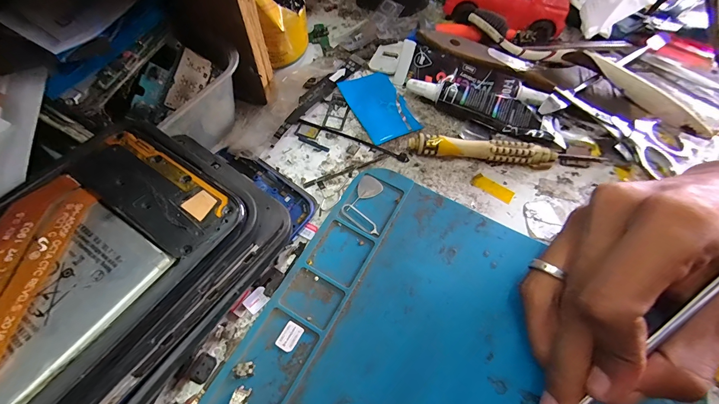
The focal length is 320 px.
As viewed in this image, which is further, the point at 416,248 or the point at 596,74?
the point at 596,74

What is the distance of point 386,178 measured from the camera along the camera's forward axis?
0.641 ft

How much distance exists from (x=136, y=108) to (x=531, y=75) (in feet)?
0.829

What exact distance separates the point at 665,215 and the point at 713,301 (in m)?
0.045

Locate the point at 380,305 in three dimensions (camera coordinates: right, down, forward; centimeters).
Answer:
(1.1, 5.3, 16.1)

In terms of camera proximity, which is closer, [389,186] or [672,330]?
[672,330]

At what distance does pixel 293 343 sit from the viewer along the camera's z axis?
0.150m

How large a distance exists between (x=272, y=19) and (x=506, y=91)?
0.162 m

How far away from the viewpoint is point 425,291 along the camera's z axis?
0.164 meters

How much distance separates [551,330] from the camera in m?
0.143

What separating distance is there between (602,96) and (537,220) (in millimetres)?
118

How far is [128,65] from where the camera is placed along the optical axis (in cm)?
15.3

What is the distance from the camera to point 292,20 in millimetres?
208

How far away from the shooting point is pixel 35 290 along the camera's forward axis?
94 millimetres

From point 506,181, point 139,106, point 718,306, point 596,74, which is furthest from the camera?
point 596,74

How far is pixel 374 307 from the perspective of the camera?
0.160m

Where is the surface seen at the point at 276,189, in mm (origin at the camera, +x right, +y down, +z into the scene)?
(-49, -7, 188)

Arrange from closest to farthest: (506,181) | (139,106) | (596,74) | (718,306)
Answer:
(718,306)
(139,106)
(506,181)
(596,74)

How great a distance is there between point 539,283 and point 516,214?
53 mm

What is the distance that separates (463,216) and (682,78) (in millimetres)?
224

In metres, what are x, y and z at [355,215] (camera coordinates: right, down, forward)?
(-0.002, 0.008, 0.183)

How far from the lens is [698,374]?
0.114m

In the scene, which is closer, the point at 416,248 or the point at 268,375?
the point at 268,375
